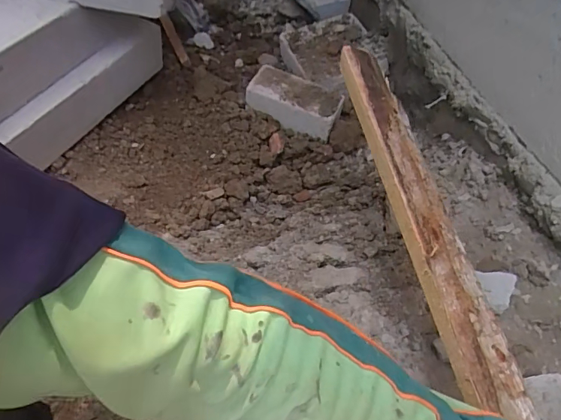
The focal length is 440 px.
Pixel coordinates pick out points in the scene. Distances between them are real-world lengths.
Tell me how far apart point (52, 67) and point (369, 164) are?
0.598 metres

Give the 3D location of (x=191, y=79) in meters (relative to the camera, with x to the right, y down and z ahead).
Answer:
(-0.201, -0.297, 0.987)

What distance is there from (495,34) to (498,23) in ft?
0.061

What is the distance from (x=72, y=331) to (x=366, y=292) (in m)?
0.458

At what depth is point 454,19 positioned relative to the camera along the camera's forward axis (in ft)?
2.637

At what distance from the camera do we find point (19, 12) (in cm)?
67.4

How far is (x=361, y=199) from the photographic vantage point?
757 mm

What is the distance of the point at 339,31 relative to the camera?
1.052 meters

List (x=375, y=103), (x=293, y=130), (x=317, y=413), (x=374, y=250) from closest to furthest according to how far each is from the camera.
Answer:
(x=317, y=413), (x=375, y=103), (x=374, y=250), (x=293, y=130)

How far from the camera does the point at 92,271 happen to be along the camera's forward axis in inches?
8.16

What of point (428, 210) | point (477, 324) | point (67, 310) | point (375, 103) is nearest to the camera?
point (67, 310)

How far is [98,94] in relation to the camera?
3.231 feet

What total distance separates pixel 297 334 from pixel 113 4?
0.645 metres

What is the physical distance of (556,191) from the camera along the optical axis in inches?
24.58

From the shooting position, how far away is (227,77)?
0.995 metres

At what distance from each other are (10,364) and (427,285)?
36.8 centimetres

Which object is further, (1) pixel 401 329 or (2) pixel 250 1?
(2) pixel 250 1

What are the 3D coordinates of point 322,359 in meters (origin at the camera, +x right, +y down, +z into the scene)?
(0.026, 0.093, 0.271)

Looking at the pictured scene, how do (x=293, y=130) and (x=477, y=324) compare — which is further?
(x=293, y=130)

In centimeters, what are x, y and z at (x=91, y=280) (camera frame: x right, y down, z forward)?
(-9.0, 3.4, 20.6)

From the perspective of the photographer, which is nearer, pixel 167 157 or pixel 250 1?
pixel 167 157

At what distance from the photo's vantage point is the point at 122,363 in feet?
0.688

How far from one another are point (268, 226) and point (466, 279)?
0.384m
